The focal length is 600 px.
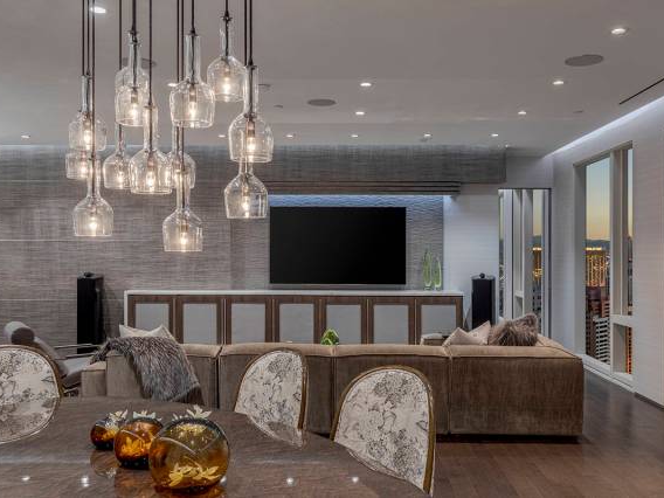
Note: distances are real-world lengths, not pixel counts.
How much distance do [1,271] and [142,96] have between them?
258 inches

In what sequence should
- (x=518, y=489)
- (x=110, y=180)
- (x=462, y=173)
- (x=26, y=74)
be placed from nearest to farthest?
(x=110, y=180) → (x=518, y=489) → (x=26, y=74) → (x=462, y=173)

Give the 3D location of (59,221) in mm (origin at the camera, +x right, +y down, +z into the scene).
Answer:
(-3468, -349, 7725)

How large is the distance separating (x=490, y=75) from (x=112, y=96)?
120 inches

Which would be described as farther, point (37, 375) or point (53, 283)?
point (53, 283)

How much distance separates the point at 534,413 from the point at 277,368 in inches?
93.2

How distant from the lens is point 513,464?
380cm

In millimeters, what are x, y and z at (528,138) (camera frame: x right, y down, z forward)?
(2227, -1249, 6810)

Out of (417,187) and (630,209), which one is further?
(417,187)

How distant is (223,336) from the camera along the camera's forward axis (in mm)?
7457

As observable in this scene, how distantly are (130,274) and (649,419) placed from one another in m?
5.99

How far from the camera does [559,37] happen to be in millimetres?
3604

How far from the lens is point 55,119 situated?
5985mm

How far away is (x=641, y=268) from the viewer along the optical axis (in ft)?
18.4

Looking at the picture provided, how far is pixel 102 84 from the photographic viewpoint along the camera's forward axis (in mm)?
4705

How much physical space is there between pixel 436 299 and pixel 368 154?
2010 mm

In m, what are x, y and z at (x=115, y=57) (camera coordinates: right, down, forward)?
(-1.46, -1.28, 4.08)

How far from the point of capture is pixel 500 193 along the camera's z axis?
9.13m

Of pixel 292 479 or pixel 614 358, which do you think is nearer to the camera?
pixel 292 479

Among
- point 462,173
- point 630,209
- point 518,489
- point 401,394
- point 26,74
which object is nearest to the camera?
point 401,394

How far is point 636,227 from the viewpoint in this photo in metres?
5.70

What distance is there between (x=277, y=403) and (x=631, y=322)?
4.70 m

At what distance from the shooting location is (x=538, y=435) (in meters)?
4.28
